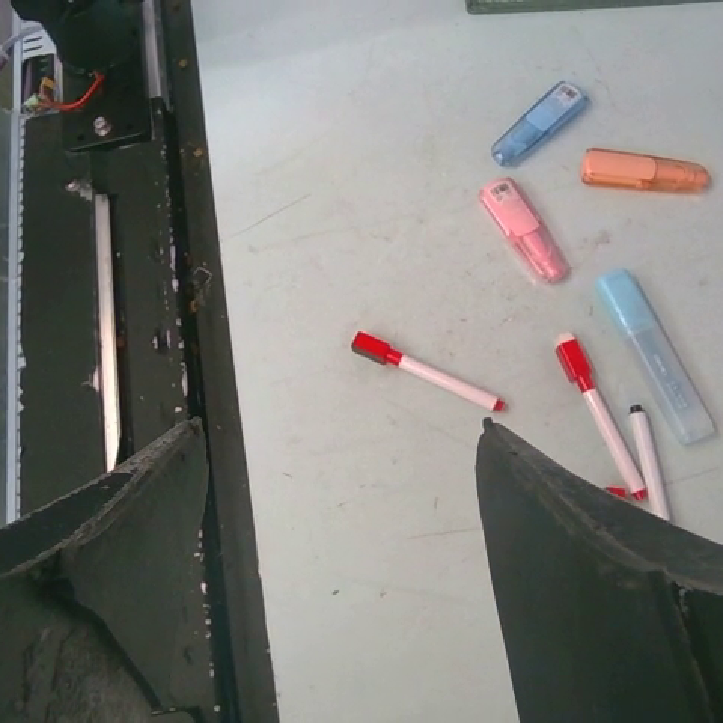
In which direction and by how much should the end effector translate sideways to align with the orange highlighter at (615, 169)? right by 19.0 cm
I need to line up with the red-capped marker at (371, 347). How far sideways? right by 1.8 cm
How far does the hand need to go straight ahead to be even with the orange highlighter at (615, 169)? 30.7 cm
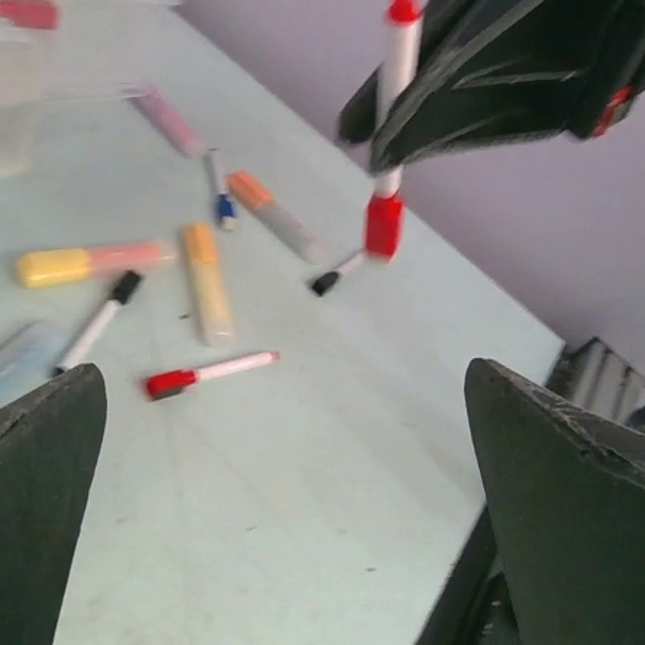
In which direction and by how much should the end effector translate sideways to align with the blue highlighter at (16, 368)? left by 15.2 cm
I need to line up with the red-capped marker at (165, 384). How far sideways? left by 7.6 cm
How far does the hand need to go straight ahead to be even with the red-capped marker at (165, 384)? 12.6 cm
